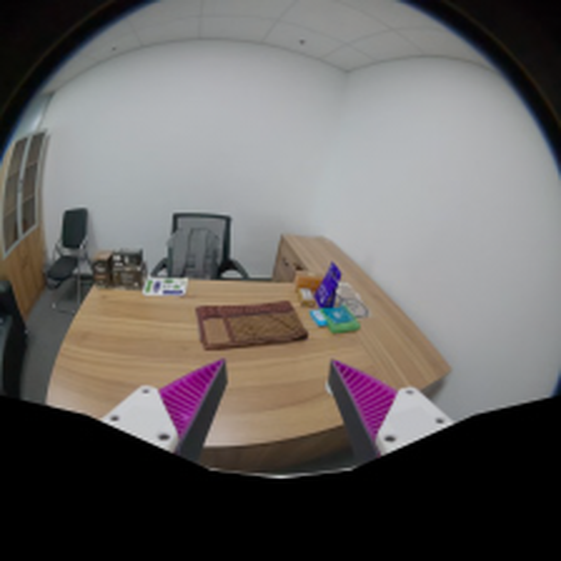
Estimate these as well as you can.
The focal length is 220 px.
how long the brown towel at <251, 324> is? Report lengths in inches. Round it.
14
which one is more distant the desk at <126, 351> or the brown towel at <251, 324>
brown towel
